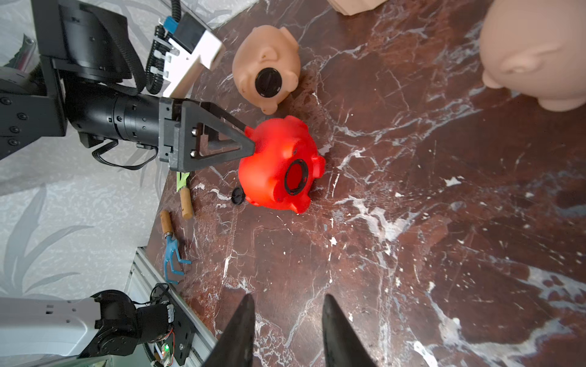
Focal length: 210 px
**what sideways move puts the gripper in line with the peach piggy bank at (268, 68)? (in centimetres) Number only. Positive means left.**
3

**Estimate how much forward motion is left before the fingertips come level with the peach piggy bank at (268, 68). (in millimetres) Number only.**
296

